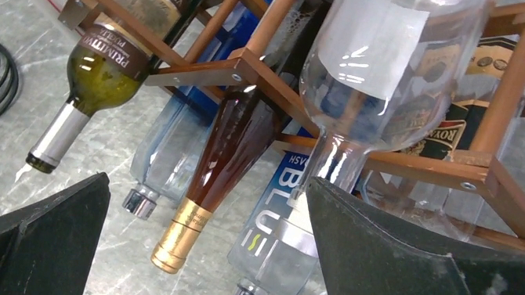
**Need to move the gripper toward the rack @ x=475, y=174 — which way sideways should it go?**
Right

**Does 6 inches of forward motion undershoot the white label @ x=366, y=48, in terms of where the gripper's fingertips end up? Write 1 for yes and 0 for no.**
0

**Left or right: which way does the rack @ x=475, y=174 travel to reach the white label in this shot?**
Left

**In the camera view, which way is the white label from the dark bottle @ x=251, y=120: left or right?**
Right

**Taking the dark bottle as the reference, is the rack @ x=475, y=174 farther or closer from the camera's point of view?**
Closer

**Taking the white label as the starting point, is the dark bottle up or down in the frame?**
Down

